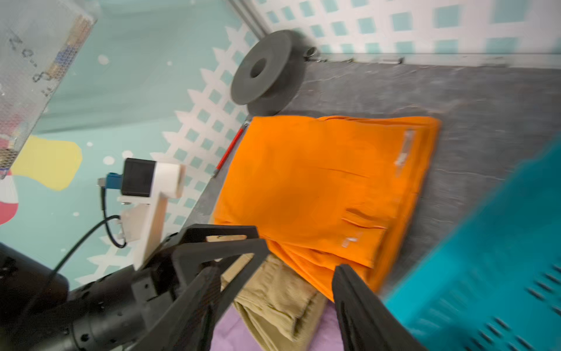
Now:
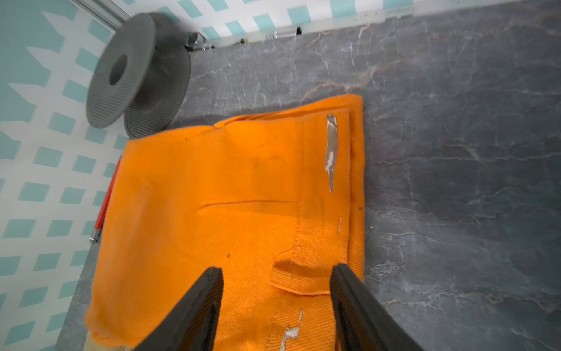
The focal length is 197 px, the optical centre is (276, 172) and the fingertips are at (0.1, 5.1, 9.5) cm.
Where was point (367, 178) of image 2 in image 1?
[427, 178]
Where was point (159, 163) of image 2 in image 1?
[274, 135]
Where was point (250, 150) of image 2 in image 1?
[343, 140]
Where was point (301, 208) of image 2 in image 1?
[372, 183]
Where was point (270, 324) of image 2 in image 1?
[338, 234]
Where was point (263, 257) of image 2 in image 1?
[340, 203]
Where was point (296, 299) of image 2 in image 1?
[357, 227]
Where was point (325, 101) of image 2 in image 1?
[409, 118]
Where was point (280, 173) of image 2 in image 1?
[362, 159]
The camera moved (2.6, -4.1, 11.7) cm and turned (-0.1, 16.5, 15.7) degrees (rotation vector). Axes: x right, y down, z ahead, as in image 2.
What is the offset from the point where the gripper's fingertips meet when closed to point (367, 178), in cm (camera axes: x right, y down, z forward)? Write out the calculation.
In image 1: (427, 178)
Lens distortion: small
Without the rotation = (427, 178) rotated by (0.1, -16.5, -15.7) degrees = (349, 149)
Parallax in y = 149 - 178 = -29 px
Pixels from centre = 149 - 172 = -23 px
Depth = (focal length * move down - pixels from centre * move ahead) / parallax = (197 * (-4.1) - (-23) * 11.7) / (-29) = (-807.7 - (-269.1)) / (-29) = -538.6 / (-29) = 18.6 cm
Right of the camera = (x - centre x) * depth / focal length = (367 - 276) * 18.6 / 197 = 8.6 cm
Down from the camera = (y - centre y) * depth / focal length = (178 - 172) * 18.6 / 197 = 0.6 cm
From the fingertips = (right, down, depth) - fingertips = (8.6, 0.6, 18.6) - (0.1, 5.1, 9.5) = (8.5, -4.5, 9.1) cm
Between the fingers? no
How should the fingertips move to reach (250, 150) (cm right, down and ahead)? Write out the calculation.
In image 1: (343, 140)
Lens distortion: small
Without the rotation = (343, 140) rotated by (0.1, -16.5, -15.7) degrees = (274, 133)
Parallax in x = 274 - 250 = 24 px
Pixels from centre = 274 - 276 = -2 px
Depth = (focal length * move right - pixels from centre * move ahead) / parallax = (197 * 2.6 - (-2) * 11.7) / 24 = (512.2 - (-23.4)) / 24 = 535.6 / 24 = 22.3 cm
Right of the camera: about -2.9 cm
Down from the camera: about -2.2 cm
From the fingertips = (right, down, depth) - fingertips = (-2.9, -2.2, 22.3) - (0.1, 5.1, 9.5) = (-3.0, -7.3, 12.8) cm
Between the fingers? no
